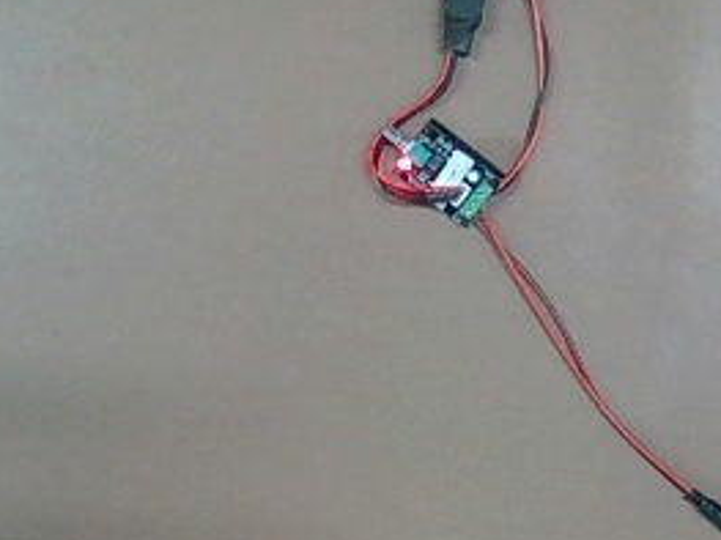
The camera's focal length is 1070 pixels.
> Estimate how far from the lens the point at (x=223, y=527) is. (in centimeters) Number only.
58.3
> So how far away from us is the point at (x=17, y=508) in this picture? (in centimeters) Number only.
59.2
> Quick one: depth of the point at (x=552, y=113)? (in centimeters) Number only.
56.8
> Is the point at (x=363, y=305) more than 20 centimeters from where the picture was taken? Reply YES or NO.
YES
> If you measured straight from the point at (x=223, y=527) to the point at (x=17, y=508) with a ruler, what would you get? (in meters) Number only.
0.113
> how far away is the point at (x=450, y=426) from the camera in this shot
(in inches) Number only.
22.5
